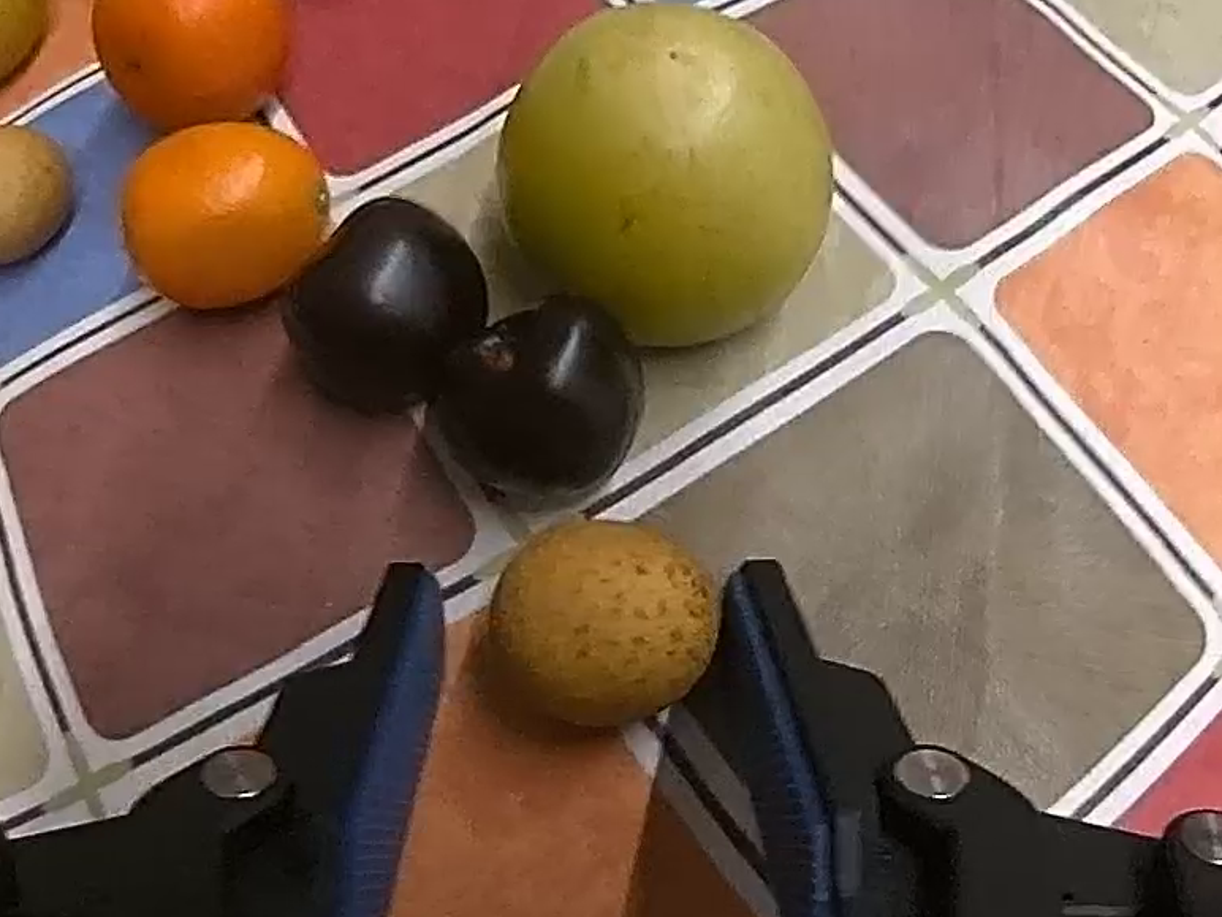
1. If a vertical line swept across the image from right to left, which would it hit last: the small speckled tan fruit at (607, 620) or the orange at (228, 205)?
the orange
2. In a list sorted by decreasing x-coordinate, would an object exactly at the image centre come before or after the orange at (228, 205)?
before
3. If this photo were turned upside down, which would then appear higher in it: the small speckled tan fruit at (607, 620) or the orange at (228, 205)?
the small speckled tan fruit
